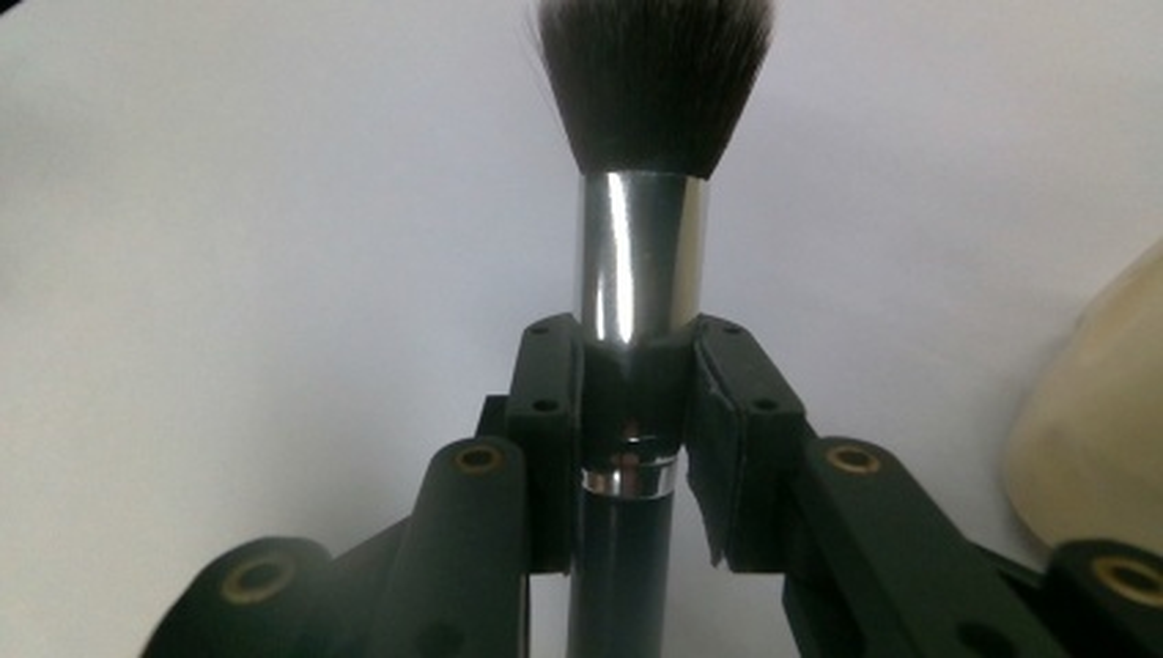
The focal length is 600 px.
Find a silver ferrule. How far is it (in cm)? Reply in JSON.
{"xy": [643, 206], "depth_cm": 7.7}
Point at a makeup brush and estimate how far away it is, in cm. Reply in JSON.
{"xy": [651, 61], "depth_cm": 7.1}
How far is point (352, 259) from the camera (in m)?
0.225
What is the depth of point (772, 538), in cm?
7.0
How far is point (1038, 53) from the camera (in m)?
0.207
